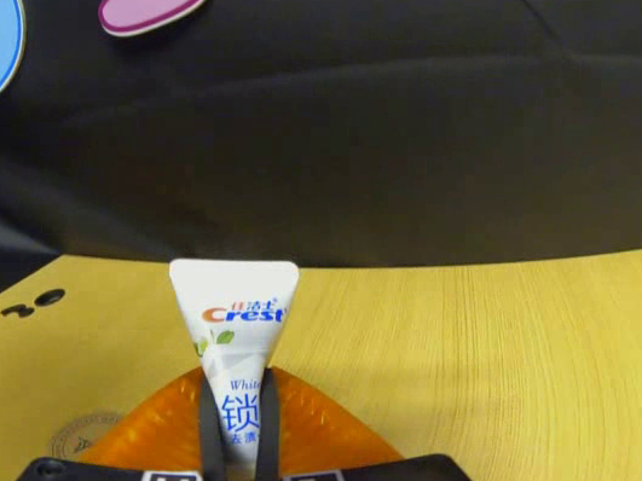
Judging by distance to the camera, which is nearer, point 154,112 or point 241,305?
point 241,305

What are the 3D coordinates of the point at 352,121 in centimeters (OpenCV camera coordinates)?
(2.9, -10.8, 30.3)

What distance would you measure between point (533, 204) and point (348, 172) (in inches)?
7.07

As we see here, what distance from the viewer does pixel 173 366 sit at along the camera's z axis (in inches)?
12.90

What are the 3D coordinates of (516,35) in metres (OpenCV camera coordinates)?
(0.157, -0.160, 0.226)

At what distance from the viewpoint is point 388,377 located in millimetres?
283

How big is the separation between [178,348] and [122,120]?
272 mm

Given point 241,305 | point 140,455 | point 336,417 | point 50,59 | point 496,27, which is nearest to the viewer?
point 140,455

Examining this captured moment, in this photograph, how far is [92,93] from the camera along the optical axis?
323 millimetres

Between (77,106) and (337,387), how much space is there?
15.95 inches

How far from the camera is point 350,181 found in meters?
0.35

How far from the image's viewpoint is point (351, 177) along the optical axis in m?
0.34

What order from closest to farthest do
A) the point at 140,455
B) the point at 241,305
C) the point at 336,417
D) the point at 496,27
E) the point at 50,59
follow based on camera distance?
the point at 140,455 → the point at 336,417 → the point at 241,305 → the point at 496,27 → the point at 50,59

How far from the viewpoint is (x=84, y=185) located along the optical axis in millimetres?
430

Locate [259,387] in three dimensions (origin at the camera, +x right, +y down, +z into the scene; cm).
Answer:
(-1.8, 5.7, 12.3)

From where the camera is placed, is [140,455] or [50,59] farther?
[50,59]

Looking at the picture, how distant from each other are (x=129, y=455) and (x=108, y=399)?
26.9 cm

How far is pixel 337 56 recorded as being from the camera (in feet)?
0.87

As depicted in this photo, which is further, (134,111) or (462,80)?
(134,111)

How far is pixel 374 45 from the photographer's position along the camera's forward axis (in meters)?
0.26

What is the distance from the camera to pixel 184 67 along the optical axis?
28.9cm

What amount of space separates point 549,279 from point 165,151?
41.8 cm

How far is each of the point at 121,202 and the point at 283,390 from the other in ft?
1.34
